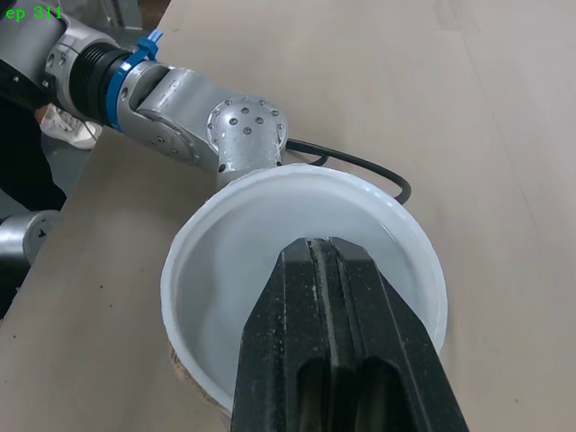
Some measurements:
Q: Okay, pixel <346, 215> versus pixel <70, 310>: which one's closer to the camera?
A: pixel <346, 215>
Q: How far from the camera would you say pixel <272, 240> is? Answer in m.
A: 0.102
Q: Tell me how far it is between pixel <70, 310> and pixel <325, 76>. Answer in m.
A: 0.308
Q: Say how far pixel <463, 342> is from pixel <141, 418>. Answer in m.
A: 0.203
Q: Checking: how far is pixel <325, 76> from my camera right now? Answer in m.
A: 0.369
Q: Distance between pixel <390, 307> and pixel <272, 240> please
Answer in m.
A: 0.045
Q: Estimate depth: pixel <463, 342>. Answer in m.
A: 0.232
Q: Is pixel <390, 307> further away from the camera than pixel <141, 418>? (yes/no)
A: No.
